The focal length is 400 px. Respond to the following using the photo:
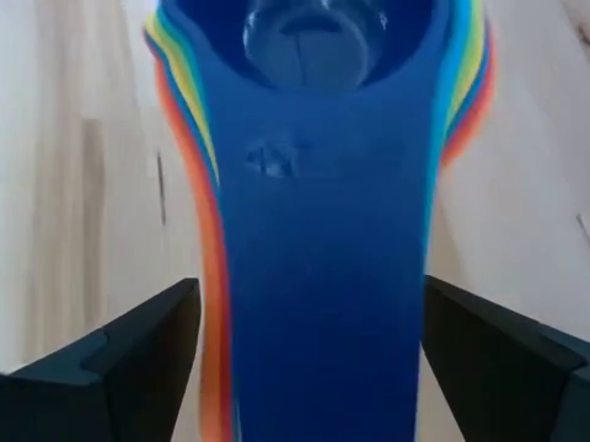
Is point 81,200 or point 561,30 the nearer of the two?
point 81,200

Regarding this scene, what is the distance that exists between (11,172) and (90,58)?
0.200 feet

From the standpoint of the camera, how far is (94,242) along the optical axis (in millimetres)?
144

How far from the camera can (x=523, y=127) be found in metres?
0.156

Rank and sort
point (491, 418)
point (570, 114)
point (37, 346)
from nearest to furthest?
point (491, 418), point (37, 346), point (570, 114)

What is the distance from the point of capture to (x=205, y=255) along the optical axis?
0.463ft

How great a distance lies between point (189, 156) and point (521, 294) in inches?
5.03

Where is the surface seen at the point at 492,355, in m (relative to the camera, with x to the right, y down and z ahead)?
(0.036, 0.025, 0.076)

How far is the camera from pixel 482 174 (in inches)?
5.92

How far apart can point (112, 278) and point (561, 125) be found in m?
0.176

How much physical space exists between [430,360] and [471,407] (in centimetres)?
1.6

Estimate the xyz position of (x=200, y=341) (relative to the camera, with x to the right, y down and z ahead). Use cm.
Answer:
(-3.2, 4.1, 13.2)

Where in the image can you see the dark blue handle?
(320, 257)

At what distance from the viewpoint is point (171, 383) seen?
82 millimetres

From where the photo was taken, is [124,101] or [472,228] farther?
[124,101]

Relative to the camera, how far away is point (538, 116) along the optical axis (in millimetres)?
158

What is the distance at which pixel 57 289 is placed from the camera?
139mm

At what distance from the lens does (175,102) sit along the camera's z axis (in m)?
0.163
